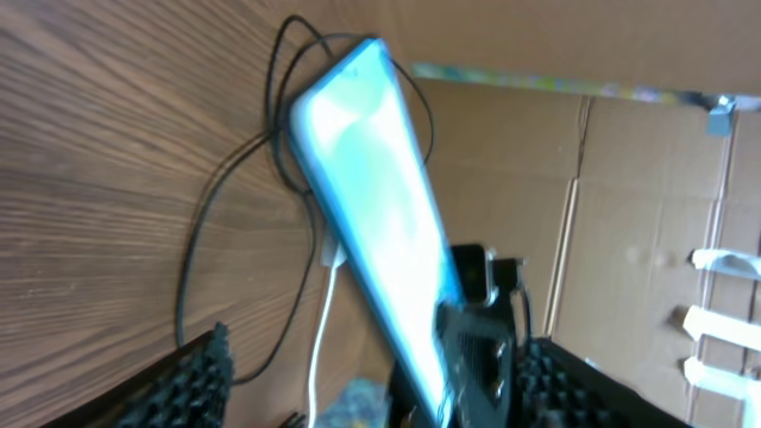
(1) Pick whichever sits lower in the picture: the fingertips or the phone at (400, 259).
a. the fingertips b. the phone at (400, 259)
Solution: a
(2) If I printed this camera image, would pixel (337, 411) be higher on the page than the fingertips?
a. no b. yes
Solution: a
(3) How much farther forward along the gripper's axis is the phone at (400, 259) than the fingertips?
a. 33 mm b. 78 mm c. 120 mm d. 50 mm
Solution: d
